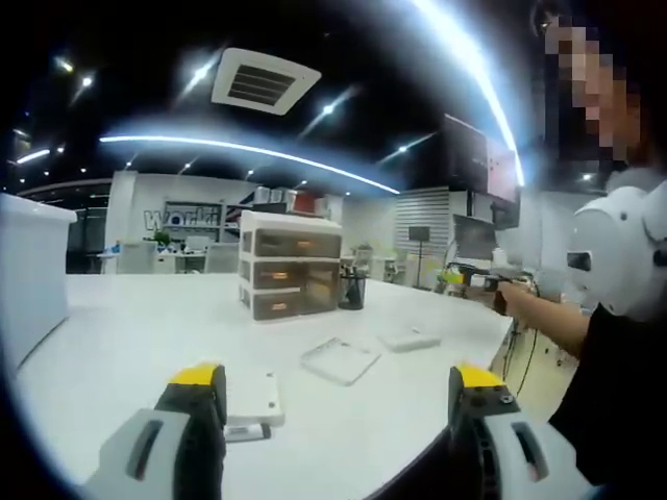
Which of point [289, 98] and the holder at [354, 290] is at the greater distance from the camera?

Probably point [289, 98].

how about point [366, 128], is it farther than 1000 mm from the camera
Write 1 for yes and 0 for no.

1

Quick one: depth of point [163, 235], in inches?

The camera is 93.6 in from point [163, 235].

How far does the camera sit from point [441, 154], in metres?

Roughly 3.221 m from the viewpoint.

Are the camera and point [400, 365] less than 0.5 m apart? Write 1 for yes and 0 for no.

1

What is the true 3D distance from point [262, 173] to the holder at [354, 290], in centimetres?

Around 504.5 cm.

